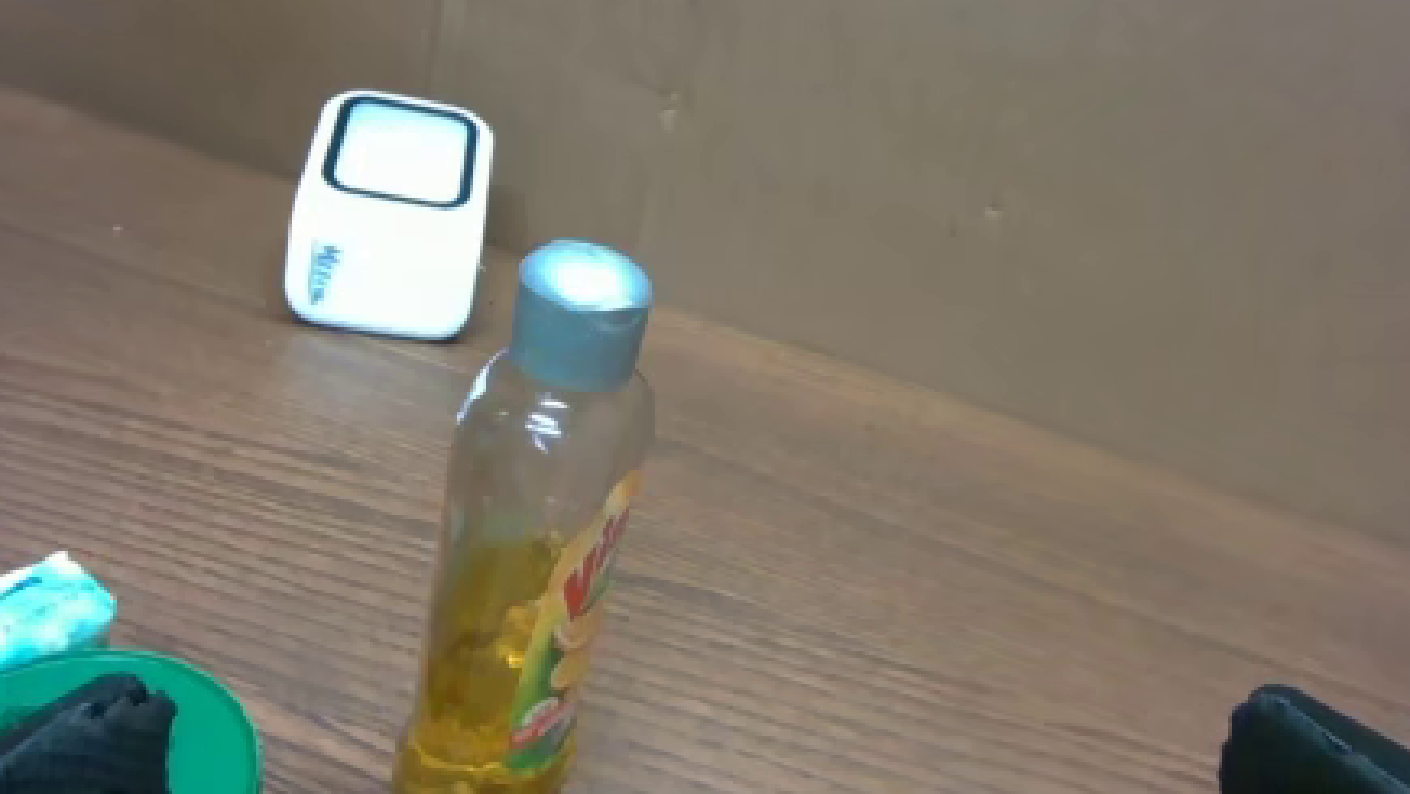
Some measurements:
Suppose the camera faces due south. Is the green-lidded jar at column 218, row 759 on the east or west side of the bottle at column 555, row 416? East.
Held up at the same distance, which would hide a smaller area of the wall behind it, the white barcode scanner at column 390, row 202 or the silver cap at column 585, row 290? The silver cap.
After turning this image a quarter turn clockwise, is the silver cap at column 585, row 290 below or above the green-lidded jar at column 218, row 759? Below.
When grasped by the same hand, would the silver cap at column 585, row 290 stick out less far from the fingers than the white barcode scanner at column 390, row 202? Yes.
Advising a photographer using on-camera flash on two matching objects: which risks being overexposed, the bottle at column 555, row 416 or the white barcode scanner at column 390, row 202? The bottle.
